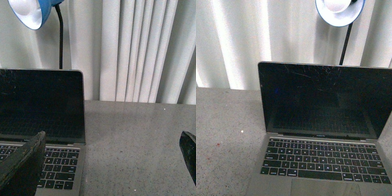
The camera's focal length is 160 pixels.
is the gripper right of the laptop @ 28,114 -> Yes
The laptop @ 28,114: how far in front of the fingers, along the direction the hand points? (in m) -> Looks like 0.233 meters.
